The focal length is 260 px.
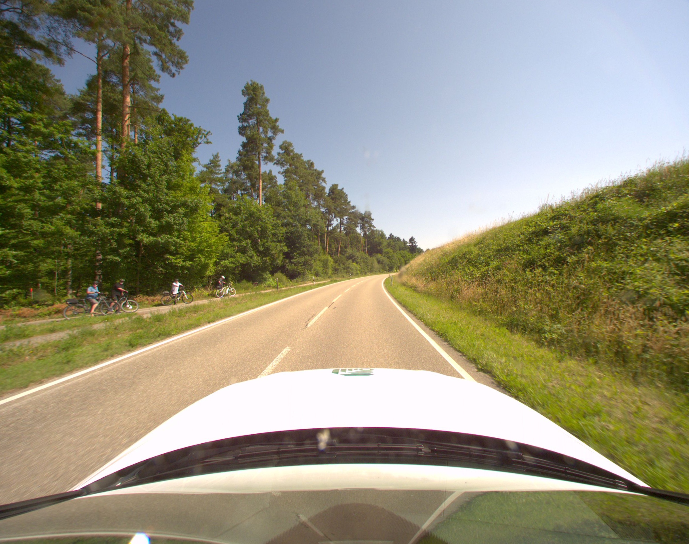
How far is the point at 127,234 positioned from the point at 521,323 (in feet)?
64.5

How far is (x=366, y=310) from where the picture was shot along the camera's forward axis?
9929mm

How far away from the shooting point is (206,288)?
23.3m

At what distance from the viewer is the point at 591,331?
4705 mm

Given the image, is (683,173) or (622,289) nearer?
(622,289)

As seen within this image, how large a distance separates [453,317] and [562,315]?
2.87 meters

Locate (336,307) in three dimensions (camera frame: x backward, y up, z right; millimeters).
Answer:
(-10850, -1532, -528)

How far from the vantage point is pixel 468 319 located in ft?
24.2

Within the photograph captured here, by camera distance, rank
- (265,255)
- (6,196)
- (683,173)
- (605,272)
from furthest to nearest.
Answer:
(265,255)
(6,196)
(683,173)
(605,272)

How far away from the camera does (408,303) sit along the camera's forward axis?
1060 centimetres

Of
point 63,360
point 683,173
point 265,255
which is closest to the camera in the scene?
point 63,360

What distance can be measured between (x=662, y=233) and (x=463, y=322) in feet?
16.9

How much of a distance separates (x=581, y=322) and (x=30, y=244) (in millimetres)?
22506

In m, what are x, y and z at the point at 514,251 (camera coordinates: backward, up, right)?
(-10.82, 0.79, 6.93)

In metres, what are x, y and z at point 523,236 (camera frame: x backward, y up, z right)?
(-11.71, 1.55, 7.91)

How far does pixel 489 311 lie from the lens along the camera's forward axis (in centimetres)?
803

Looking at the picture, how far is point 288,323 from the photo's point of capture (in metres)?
7.57

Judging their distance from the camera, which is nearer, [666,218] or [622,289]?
[622,289]

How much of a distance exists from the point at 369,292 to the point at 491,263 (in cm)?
882

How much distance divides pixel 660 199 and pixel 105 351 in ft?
48.2

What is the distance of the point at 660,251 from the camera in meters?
5.69

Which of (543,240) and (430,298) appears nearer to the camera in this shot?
(543,240)

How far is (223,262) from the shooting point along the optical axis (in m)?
24.2
